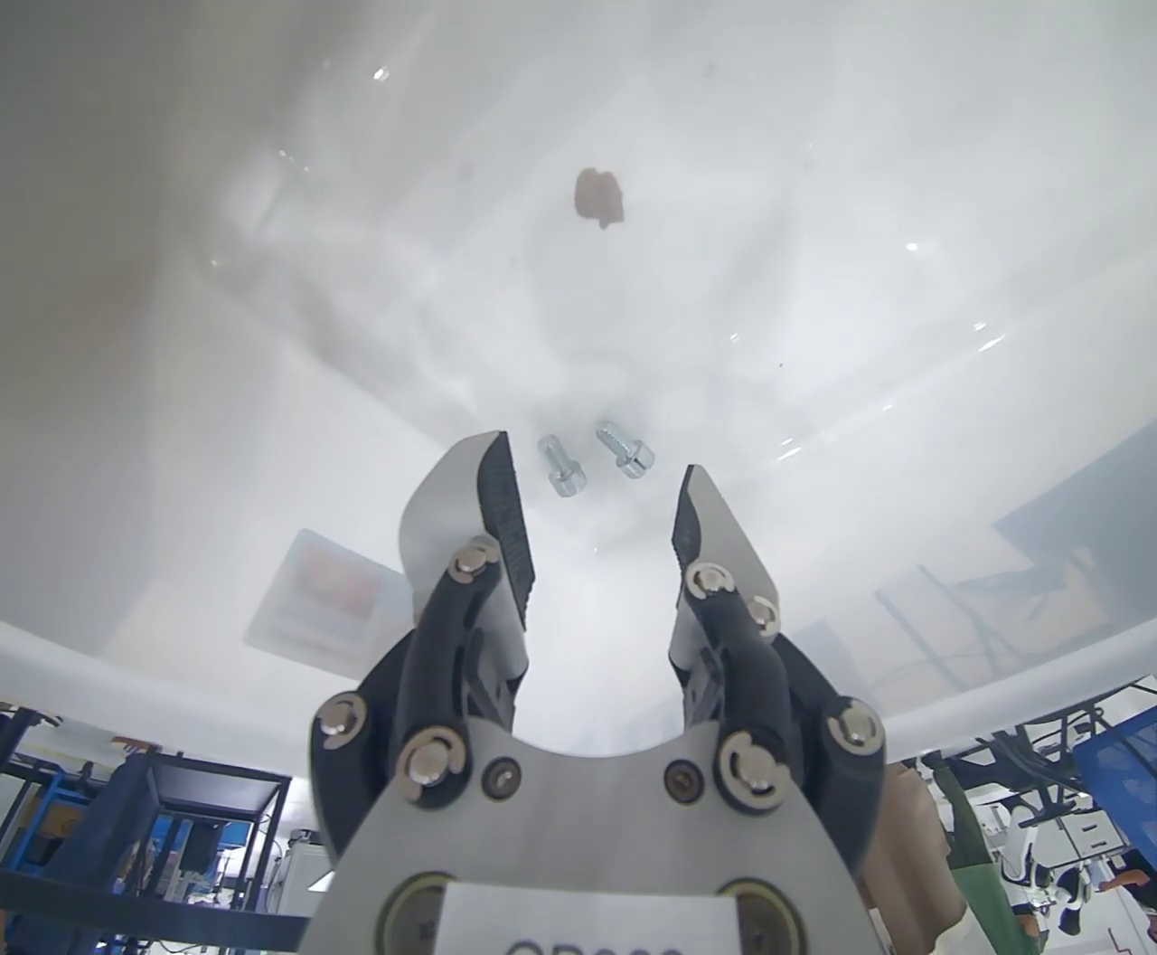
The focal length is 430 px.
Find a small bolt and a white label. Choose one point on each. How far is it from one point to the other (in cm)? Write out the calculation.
Small bolt: at (633, 456), depth ~ 15.9 cm
White label: at (484, 920), depth ~ 4.7 cm
Offset across the image ~ 6.7 cm
Depth offset = 15.9 - 4.7 = 11.2 cm
Total distance = sqrt(offset across the image**2 + depth offset**2) = sqrt(6.7**2 + 11.2**2) = 13.1 cm
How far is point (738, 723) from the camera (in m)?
0.065
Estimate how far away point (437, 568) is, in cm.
9.9
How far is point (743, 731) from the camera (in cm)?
6.4
